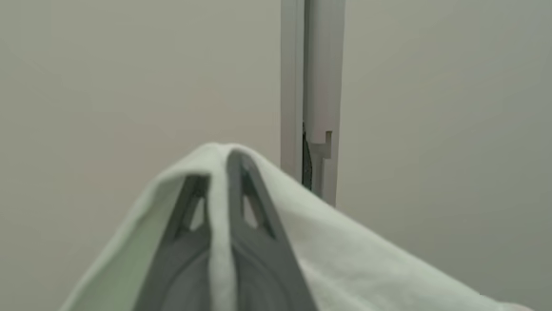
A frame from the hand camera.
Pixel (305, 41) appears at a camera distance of 53.6 cm.
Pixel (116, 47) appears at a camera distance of 44.0 cm.
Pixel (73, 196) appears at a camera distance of 45.0 cm.
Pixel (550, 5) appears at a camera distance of 63.4 cm.
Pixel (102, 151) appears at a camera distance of 45.3 cm.
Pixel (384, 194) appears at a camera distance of 60.7 cm.
